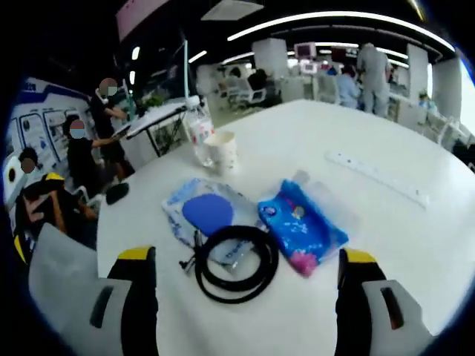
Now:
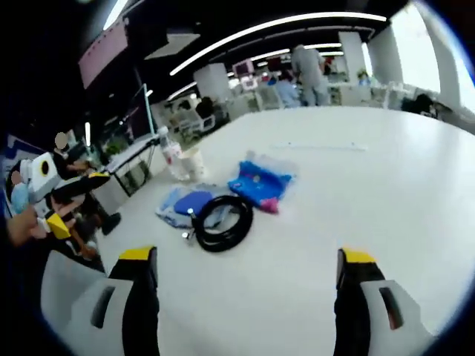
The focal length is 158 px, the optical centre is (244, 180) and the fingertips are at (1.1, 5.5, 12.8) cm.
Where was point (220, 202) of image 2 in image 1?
[238, 233]
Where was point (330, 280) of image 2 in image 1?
out of view
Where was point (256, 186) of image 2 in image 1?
[294, 224]
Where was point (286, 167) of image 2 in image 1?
[343, 215]
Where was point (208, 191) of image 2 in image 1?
[230, 201]
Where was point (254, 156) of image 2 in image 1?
[307, 181]
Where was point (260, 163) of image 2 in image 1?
[311, 193]
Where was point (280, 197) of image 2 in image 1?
[321, 260]
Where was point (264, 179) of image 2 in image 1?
[309, 217]
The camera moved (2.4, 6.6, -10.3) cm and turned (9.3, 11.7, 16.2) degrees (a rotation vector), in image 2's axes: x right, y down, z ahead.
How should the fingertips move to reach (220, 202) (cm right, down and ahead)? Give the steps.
Match in image 1: (238, 233)
Lens distortion: small
With the camera's turn undone = (238, 233) rotated by (-9.3, -11.7, -16.2) degrees = (224, 269)
Shift in y = 269 − 202 = 67 px
Pixels from centre = 269 − 180 = 89 px
Depth = (focal length × move down − pixels from centre × move ahead) / shift = (158 × 6.6 − 89 × (-10.3)) / 67 = (1042.8 − (-916.7)) / 67 = 1959.5 / 67 = 29.2 cm
Right of the camera ≈ -4.6 cm
Down from the camera ≈ 4.0 cm
Offset = (right, down, depth) − fingertips = (-4.6, 4.0, 29.2) − (1.1, 5.5, 12.8) = (-5.7, -1.5, 16.4) cm
If I closed now, would that point be between the fingertips? no
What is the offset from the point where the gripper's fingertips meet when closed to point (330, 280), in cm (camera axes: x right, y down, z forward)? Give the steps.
Match in image 1: out of view, so can't triangulate
Depth ≈ 13.9 cm
Right of the camera ≈ 10.2 cm
Down from the camera ≈ 11.9 cm
Offset = (right, down, depth) − fingertips = (10.2, 11.9, 13.9) − (1.1, 5.5, 12.8) = (9.1, 6.4, 1.1) cm
If I closed now, would that point be between the fingertips? no
